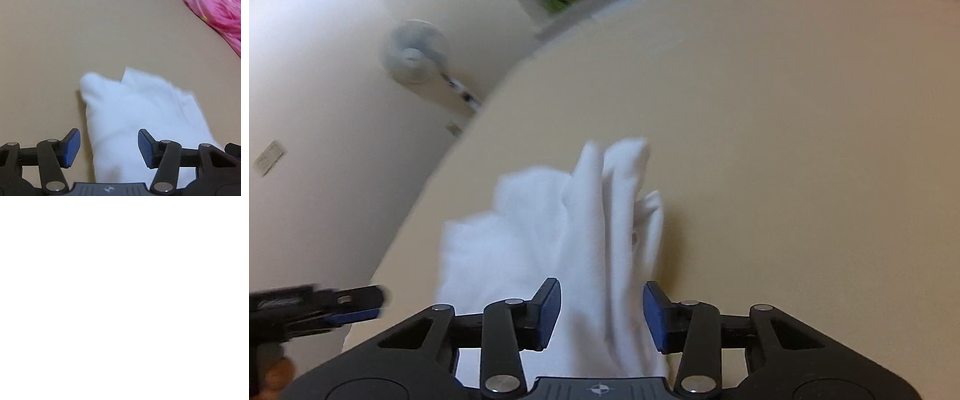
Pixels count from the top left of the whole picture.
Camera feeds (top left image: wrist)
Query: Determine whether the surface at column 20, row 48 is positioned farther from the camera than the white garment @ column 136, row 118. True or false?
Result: True.
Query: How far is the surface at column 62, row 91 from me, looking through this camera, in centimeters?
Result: 32 cm.
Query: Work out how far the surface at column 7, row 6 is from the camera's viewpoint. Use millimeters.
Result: 428 mm.
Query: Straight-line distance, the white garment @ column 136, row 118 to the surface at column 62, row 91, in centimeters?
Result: 14 cm.
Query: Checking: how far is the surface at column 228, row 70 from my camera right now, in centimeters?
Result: 68 cm.
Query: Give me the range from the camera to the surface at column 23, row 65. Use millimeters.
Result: 322 mm.
